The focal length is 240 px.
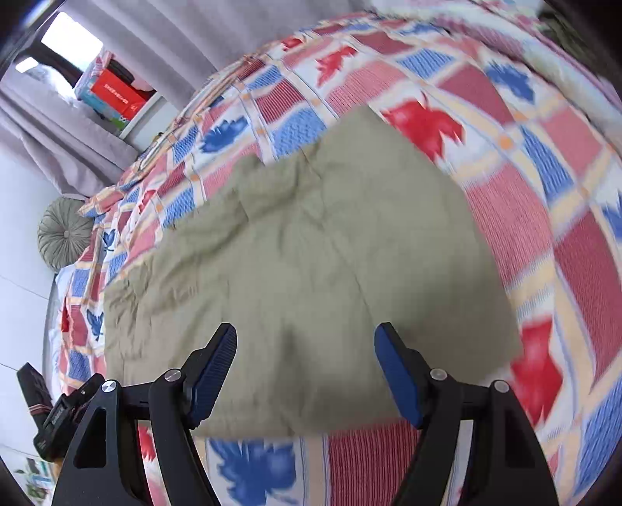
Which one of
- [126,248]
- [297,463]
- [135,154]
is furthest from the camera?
[135,154]

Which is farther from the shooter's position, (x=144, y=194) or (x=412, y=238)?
(x=144, y=194)

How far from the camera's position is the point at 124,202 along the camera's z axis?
59.4 cm

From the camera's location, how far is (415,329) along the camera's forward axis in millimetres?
151

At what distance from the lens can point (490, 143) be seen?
0.173m

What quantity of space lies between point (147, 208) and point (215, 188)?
23.3cm

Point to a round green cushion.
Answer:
(64, 237)

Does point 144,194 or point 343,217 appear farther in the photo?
point 144,194

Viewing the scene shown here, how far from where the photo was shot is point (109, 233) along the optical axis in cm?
65.5

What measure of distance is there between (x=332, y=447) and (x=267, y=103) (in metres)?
0.590

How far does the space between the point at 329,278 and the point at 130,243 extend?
58.1cm

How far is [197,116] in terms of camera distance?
55.8 centimetres

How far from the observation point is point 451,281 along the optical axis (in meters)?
0.149

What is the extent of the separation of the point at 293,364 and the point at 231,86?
759 millimetres

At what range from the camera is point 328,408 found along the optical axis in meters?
0.160

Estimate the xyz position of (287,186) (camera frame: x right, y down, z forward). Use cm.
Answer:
(-1.9, -8.5, 24.6)

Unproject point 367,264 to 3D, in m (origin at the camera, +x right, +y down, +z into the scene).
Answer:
(0.050, -0.001, 0.185)

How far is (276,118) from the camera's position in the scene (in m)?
0.401
